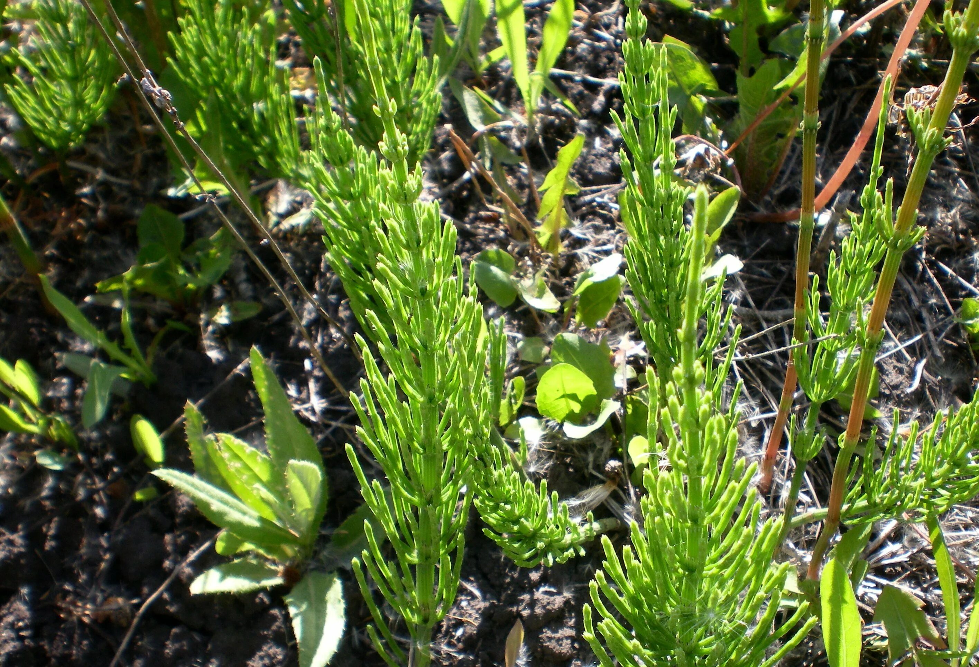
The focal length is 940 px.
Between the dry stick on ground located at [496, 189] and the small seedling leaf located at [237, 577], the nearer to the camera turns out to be the small seedling leaf.
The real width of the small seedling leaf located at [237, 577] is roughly 1.3 centimeters.
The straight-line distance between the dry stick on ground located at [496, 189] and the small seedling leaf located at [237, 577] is 20.4 centimeters.
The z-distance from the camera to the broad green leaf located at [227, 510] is 37.5 centimeters.
